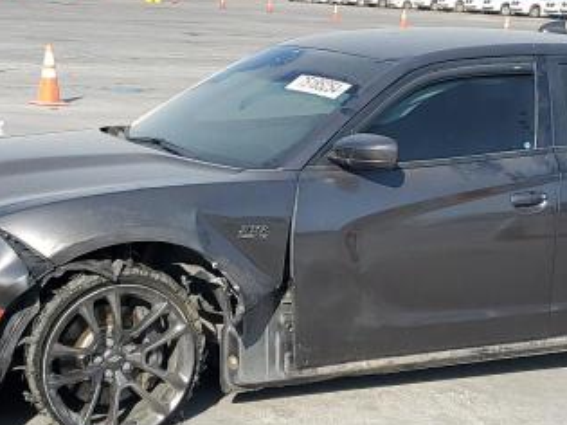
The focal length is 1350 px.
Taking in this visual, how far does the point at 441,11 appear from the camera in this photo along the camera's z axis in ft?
229

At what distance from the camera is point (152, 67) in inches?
921

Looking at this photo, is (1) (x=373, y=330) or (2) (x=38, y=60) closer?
(1) (x=373, y=330)

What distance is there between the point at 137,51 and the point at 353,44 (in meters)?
21.5

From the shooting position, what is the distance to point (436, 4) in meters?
70.9

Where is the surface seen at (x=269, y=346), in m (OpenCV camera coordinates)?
(-0.06, 0.53, 5.30)

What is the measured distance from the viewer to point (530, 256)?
5702mm

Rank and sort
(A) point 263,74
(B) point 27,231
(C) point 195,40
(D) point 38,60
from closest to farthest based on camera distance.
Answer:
1. (B) point 27,231
2. (A) point 263,74
3. (D) point 38,60
4. (C) point 195,40

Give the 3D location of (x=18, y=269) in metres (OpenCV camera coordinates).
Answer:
(-0.94, 0.20, 4.84)

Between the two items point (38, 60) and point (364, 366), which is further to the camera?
point (38, 60)

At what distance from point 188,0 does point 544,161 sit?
64.2 meters

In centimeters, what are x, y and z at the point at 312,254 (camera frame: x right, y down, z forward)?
(11, 16, 526)

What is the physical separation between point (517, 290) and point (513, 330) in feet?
0.58

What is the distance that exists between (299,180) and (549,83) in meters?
1.36

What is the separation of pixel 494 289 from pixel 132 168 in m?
1.59

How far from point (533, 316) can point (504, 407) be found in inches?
16.3

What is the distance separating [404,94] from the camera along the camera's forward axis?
5672mm

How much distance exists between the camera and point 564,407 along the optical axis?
5.74m

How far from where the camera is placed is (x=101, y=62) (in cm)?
2392

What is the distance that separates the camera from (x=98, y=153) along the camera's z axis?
5.68 metres

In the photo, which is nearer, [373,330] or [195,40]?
[373,330]

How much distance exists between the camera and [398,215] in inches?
213

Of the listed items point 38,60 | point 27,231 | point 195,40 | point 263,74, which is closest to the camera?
point 27,231
